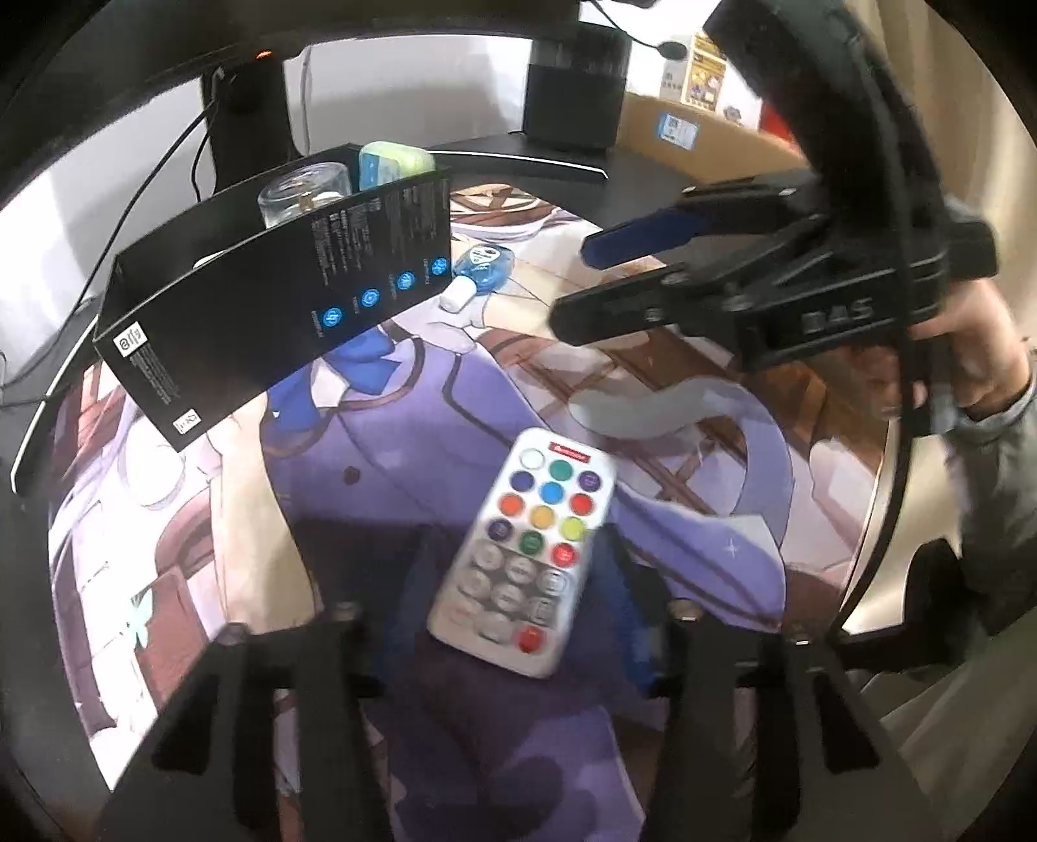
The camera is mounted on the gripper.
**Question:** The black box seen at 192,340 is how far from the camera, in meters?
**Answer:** 0.117

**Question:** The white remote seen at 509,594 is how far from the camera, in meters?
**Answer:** 0.118

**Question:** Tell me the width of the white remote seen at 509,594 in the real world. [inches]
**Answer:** 1.6

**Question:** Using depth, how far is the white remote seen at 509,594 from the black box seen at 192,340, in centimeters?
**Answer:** 15.4

